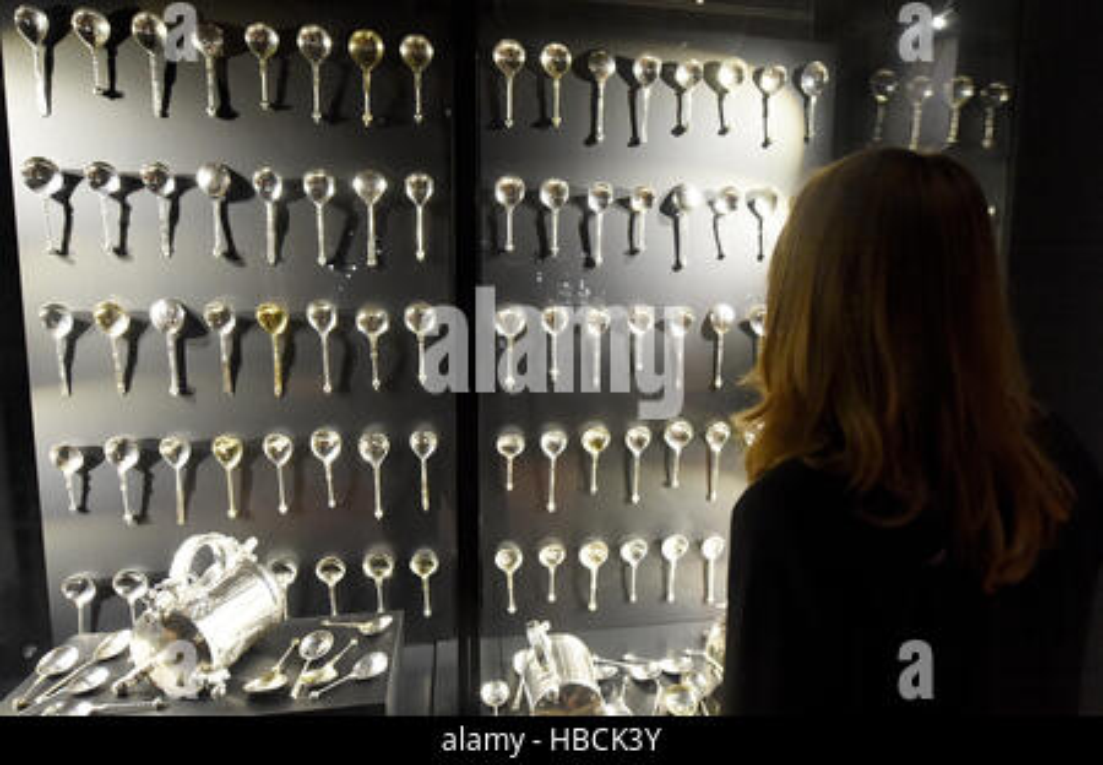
Question: Compute the depth of the silver spoon seen at (x=153, y=50) in camera coordinates. Tell me briefly.
Answer: The distance from the camera to the silver spoon seen at (x=153, y=50) is 45.8 inches.

Question: What's the end-to-end length of the silver spoon seen at (x=153, y=50)? Tell me briefly.
Answer: Tip to tip, the silver spoon seen at (x=153, y=50) measures about 5.9 inches.

